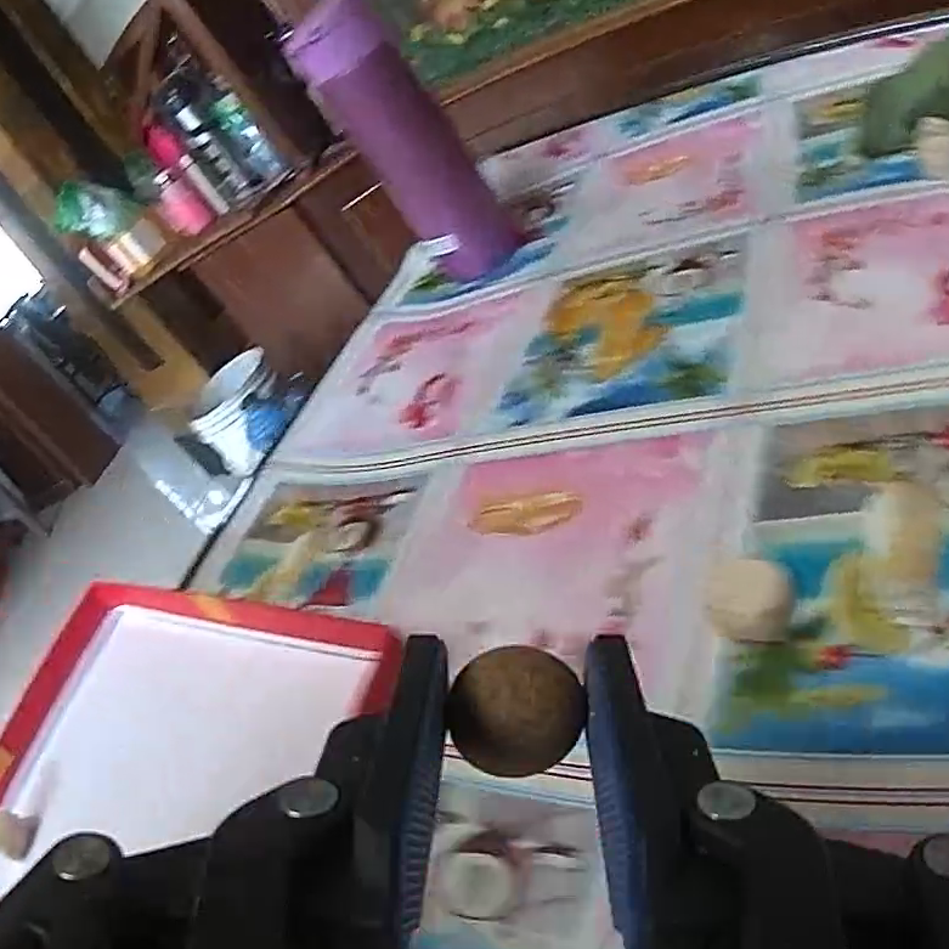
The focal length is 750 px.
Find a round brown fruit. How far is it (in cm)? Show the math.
Location: (514, 727)
Edge pixels: (484, 773), (545, 651)
Size in the image = √((545 − 484)² + (773 − 651)²) = 136 px
True size ≈ 2.2 cm
Depth = focal length × true size ÷ size in the image = 750 × 2.2 ÷ 136 = 12.1 cm
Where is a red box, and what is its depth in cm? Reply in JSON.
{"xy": [227, 621], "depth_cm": 33.3}
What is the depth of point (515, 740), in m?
0.111
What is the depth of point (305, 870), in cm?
7.0
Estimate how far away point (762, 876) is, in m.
0.065
